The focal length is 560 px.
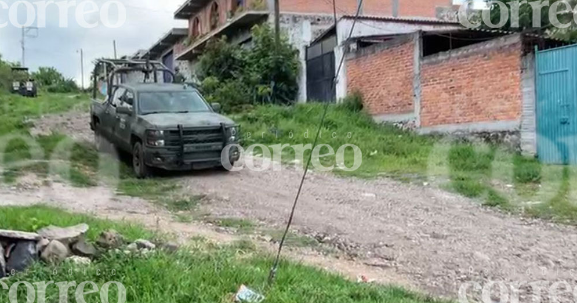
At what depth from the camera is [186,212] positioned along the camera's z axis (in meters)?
8.12

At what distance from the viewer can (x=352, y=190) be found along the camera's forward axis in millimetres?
9512

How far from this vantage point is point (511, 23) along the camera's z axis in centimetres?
2262

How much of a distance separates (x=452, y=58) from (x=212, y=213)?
8866 mm

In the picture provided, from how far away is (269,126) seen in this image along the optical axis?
663 inches

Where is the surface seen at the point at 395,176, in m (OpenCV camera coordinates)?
(2.03, 0.48, 10.62)

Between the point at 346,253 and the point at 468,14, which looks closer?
the point at 346,253

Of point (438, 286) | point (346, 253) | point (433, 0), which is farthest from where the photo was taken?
point (433, 0)

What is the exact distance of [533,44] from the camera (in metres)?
12.3

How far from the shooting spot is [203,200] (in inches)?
350

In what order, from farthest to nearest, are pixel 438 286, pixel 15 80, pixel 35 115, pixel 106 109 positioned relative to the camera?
pixel 15 80 → pixel 35 115 → pixel 106 109 → pixel 438 286

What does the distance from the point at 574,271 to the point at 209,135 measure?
23.1ft

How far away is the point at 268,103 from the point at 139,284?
58.1 ft

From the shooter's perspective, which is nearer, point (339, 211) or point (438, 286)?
point (438, 286)

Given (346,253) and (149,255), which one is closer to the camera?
(149,255)

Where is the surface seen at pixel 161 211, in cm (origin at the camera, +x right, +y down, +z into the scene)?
(-181, 85, 799)

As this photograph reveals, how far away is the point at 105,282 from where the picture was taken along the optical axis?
4247mm

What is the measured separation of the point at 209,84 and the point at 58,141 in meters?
10.1

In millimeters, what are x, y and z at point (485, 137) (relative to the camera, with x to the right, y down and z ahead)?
(4678, -338, 13321)

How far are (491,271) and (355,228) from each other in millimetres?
2006

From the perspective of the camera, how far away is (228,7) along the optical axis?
30593 millimetres

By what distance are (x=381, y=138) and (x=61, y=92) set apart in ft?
146

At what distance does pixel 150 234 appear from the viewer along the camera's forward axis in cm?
563
